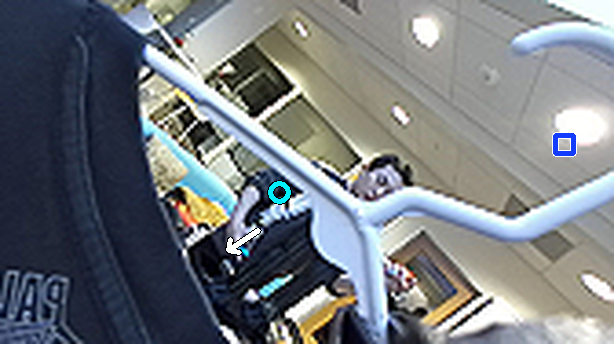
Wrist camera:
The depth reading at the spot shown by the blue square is 2.11 m.
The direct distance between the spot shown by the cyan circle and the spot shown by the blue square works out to 2.00 m.
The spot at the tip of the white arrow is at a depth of 1.29 m.
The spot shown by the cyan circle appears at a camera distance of 1.25 m.
